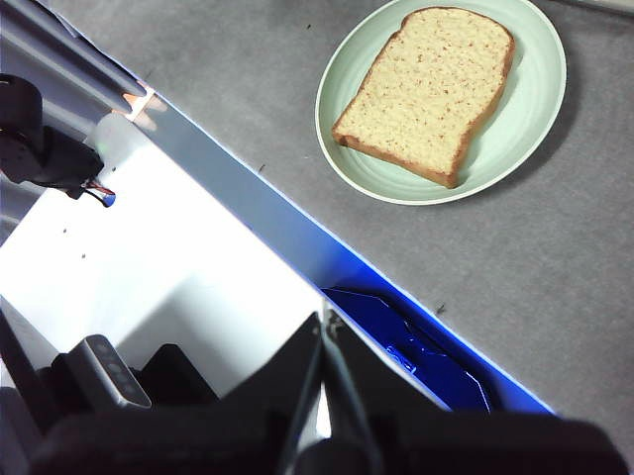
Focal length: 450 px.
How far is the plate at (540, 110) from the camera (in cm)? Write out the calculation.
Actual size ≈ 19.9 cm
Opposite edges: (316, 102), (561, 102)
Size in the image = 561 - 316 = 245 px
Distance = focal length · actual size / size in the image = 450 · 19.9 / 245 = 36.6 cm
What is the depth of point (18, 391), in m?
0.290
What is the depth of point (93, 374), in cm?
31.5
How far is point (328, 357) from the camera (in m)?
0.109
